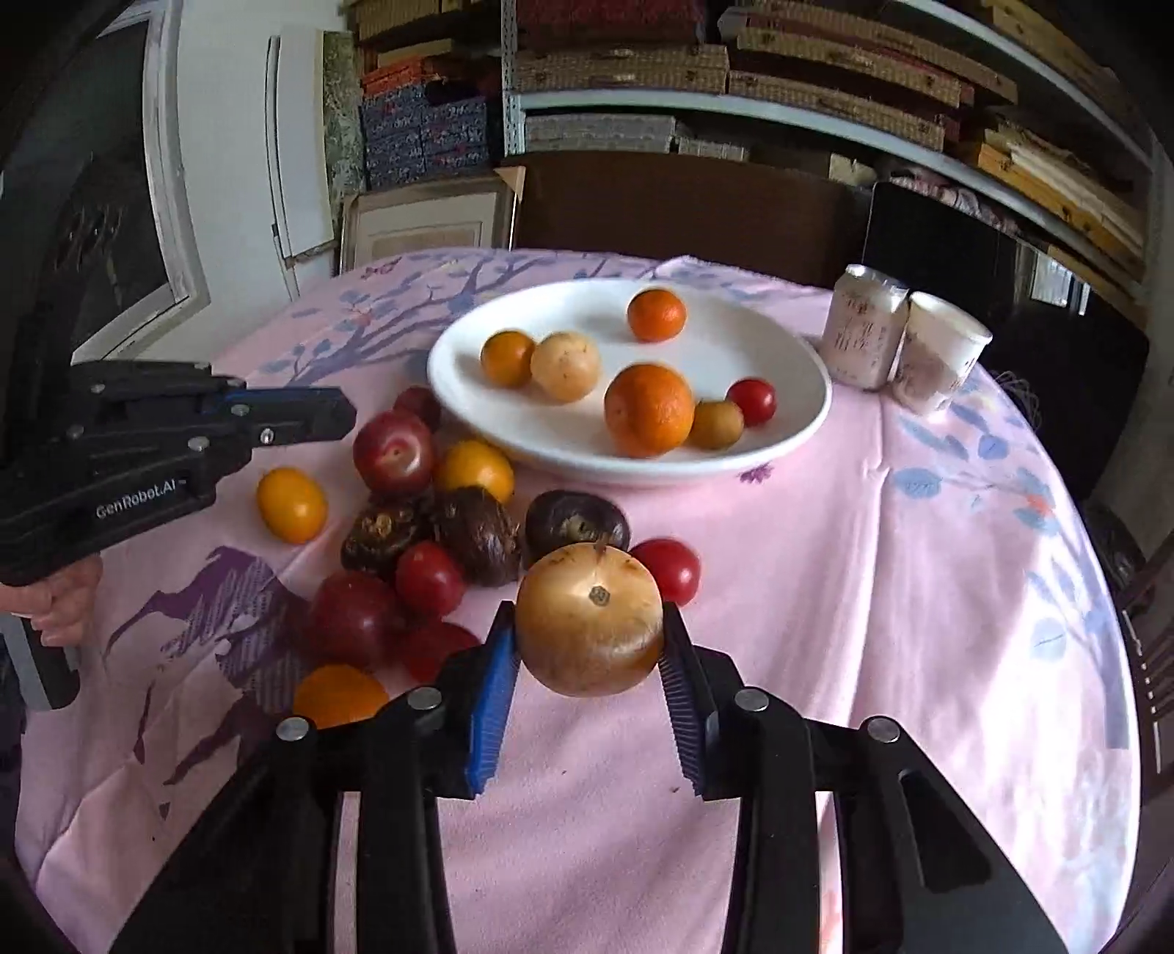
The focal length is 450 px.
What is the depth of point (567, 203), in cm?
98.5
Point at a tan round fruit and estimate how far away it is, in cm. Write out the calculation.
Pixel: (564, 365)
Edge pixels: (544, 338), (590, 391)
Apparent size = sqrt((590 - 544)^2 + (391 - 338)^2) = 70 px
Real size: about 4.2 cm
Distance = focal length * real size / apparent size = 450 * 4.2 / 70 = 27.0 cm
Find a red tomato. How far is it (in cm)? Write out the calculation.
Pixel: (670, 561)
Edge pixels: (653, 539), (693, 596)
Apparent size = sqrt((693 - 653)^2 + (596 - 539)^2) = 70 px
Real size: about 2.7 cm
Distance = focal length * real size / apparent size = 450 * 2.7 / 70 = 17.4 cm
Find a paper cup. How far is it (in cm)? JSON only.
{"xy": [943, 339], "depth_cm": 23.6}
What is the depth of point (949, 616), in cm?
16.1
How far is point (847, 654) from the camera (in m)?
0.157
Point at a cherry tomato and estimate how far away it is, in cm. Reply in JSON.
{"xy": [430, 584], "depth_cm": 15.7}
